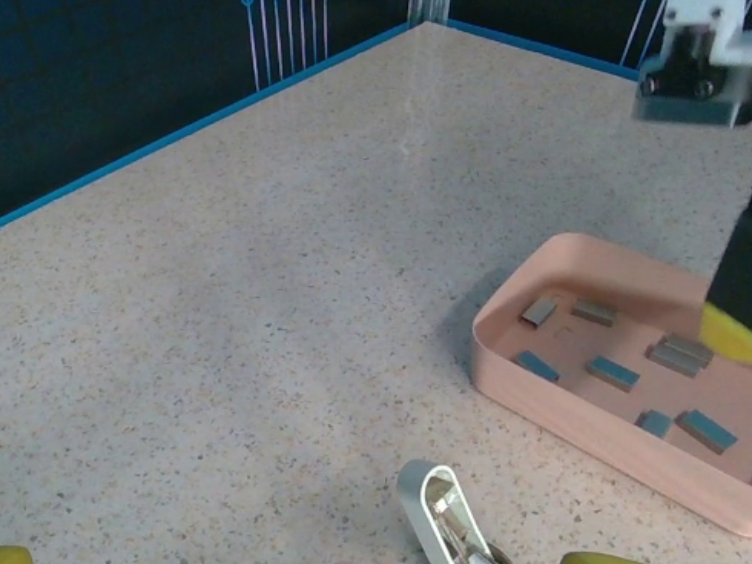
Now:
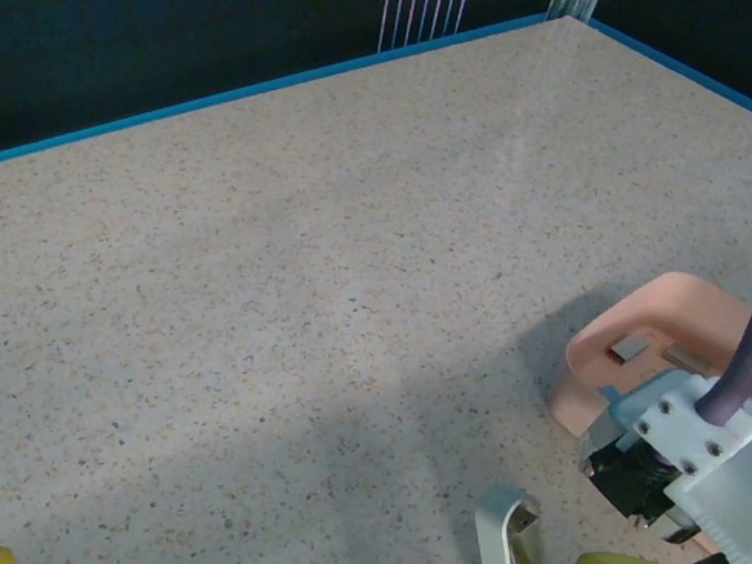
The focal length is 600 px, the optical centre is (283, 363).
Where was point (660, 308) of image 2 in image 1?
[558, 268]
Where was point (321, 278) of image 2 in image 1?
[235, 312]
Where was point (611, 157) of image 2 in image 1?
[487, 140]
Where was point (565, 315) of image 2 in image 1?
[469, 294]
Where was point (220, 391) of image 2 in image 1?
[156, 439]
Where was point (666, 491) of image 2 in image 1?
moved
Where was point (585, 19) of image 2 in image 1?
[442, 21]
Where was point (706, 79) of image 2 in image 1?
[560, 52]
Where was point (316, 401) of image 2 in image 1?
[249, 428]
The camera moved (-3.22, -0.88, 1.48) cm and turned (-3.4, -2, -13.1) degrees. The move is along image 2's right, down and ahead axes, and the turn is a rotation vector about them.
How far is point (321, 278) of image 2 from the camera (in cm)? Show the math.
Match in image 1: (235, 312)
Lens distortion: small
Corrected for the turn = (235, 312) rotated by (3.4, 2, 13.1) degrees = (273, 269)
Disparity in x = 273 - 321 = -48 px
Pixels from centre = 273 - 283 = -10 px
Depth = (focal length × move right - pixels from centre × move ahead) / disparity = (600 × (-3.22) - (-10) × 1.48) / (-48) = (-1932 - (-14.8)) / (-48) = -1917.2 / (-48) = 39.9 cm
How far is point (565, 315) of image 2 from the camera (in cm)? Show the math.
Match in image 1: (469, 294)
Lens distortion: small
Corrected for the turn = (469, 294) rotated by (3.4, 2, 13.1) degrees = (509, 304)
Disparity in x = 509 - 565 = -56 px
Pixels from centre = 509 - 283 = 226 px
Depth = (focal length × move right - pixels from centre × move ahead) / disparity = (600 × (-3.22) - 226 × 1.48) / (-56) = (-1932 - 334.48) / (-56) = -2266.48 / (-56) = 40.5 cm
